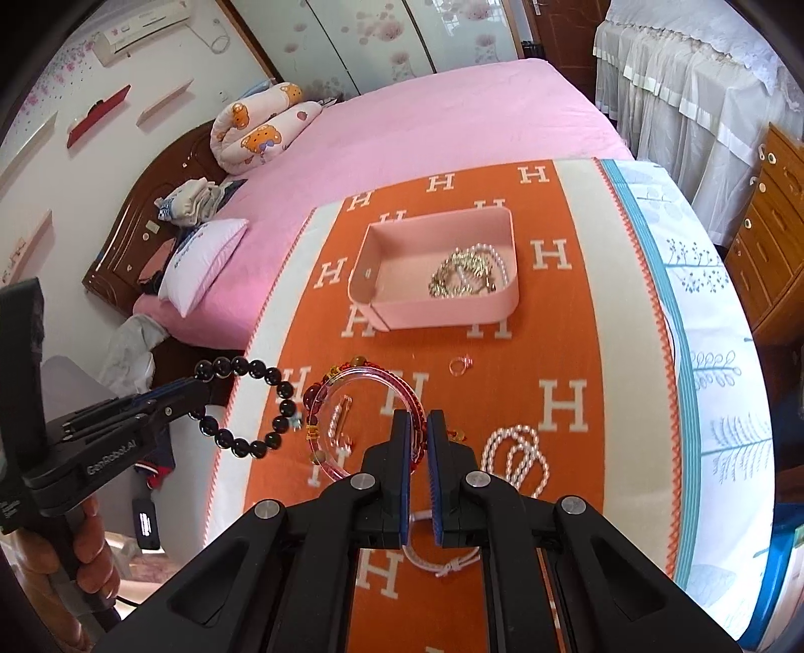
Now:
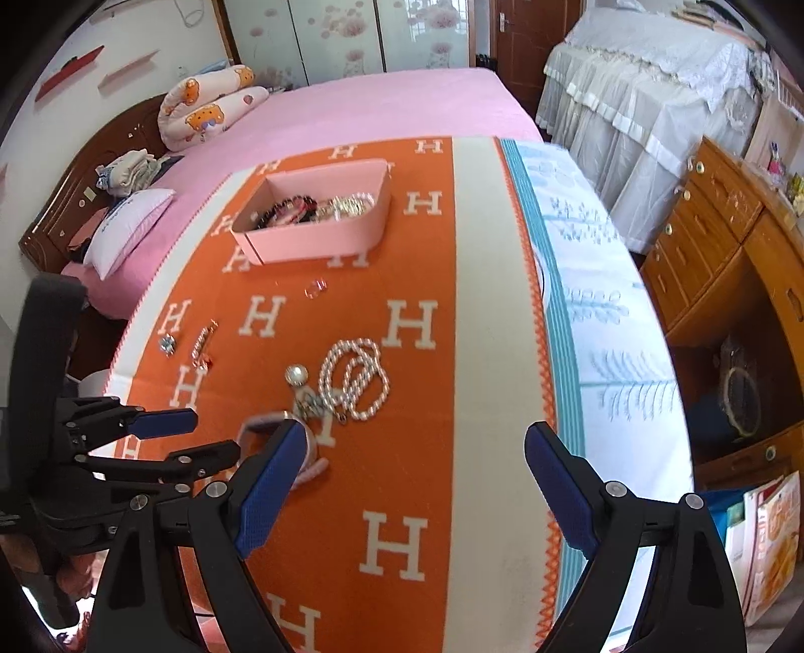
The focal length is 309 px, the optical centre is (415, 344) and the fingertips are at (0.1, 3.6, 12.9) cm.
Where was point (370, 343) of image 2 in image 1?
[528, 430]
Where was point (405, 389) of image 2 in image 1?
[564, 474]
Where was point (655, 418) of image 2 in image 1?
[753, 476]
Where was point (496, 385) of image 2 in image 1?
[639, 464]
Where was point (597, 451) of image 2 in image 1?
[707, 516]
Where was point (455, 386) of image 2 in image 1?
[605, 468]
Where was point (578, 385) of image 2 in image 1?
[700, 455]
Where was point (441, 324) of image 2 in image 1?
[591, 405]
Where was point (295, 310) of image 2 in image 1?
[441, 390]
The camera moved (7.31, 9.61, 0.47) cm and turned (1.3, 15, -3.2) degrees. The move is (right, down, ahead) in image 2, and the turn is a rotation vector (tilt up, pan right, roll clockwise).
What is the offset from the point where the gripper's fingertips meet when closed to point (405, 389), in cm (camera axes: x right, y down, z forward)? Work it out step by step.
Match in image 1: (564, 474)
Lens distortion: too large to triangulate
Depth by eye ≈ 27.1 cm
Right of the camera = (x − centre x) × depth / focal length = (405 − 415) × 27.1 / 309 = -0.9 cm
Down from the camera = (y − centre y) × depth / focal length = (389 − 344) × 27.1 / 309 = 3.9 cm
From the fingertips = (right, down, depth) − fingertips = (-0.9, 3.9, 27.1) − (0.1, 3.6, 12.9) = (-1.0, 0.3, 14.2) cm
Would closing now pinch that exact spot? no
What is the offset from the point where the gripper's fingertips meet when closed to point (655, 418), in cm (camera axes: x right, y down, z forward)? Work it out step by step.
Match in image 1: (753, 476)
Lens distortion: too large to triangulate
Depth by eye ≈ 23.1 cm
Right of the camera ≈ 23.8 cm
Down from the camera ≈ 7.4 cm
From the fingertips = (right, down, depth) − fingertips = (23.8, 7.4, 23.1) − (0.1, 3.6, 12.9) = (23.7, 3.8, 10.2) cm
Would closing now pinch that exact spot? no
